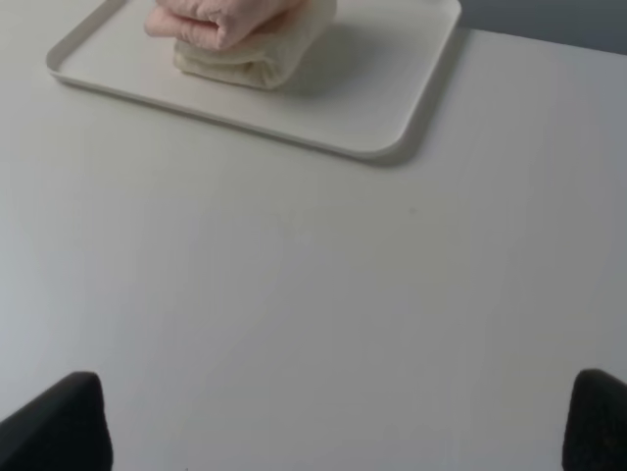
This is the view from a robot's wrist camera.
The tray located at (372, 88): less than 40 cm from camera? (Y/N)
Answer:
N
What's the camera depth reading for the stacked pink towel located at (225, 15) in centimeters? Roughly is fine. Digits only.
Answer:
51
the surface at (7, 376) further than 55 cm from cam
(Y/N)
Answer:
N
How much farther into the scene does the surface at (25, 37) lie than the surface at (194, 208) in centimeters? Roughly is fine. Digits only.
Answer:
15
